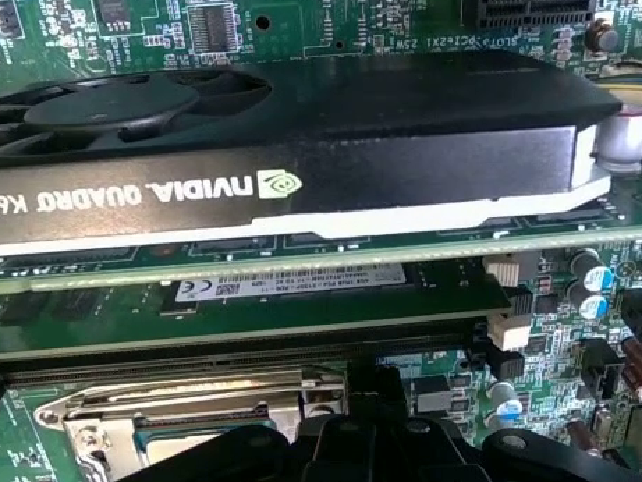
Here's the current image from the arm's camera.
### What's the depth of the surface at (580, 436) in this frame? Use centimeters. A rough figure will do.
It's roughly 18 cm from the lens.

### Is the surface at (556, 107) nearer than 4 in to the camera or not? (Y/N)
Y

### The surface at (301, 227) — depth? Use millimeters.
63 mm or so.

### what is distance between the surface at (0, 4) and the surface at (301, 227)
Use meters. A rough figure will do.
My estimate is 0.10 m.

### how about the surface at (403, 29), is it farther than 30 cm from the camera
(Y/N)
N

